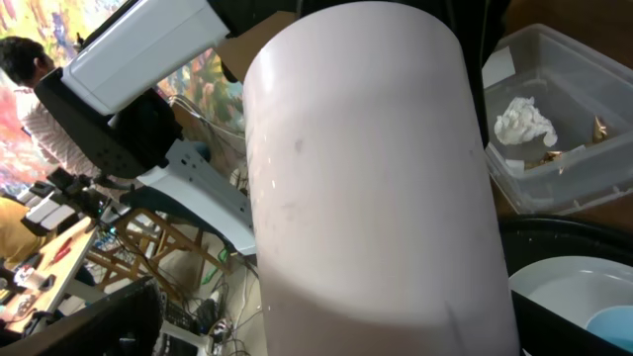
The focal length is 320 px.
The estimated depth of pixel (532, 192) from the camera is 17.6 inches.
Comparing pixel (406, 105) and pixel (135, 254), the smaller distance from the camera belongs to pixel (406, 105).
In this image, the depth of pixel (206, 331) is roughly 71.0 inches.
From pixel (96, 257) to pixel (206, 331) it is 41.5 inches.
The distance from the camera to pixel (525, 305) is 2.9 inches.
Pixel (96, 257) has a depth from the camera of 87.7 inches.
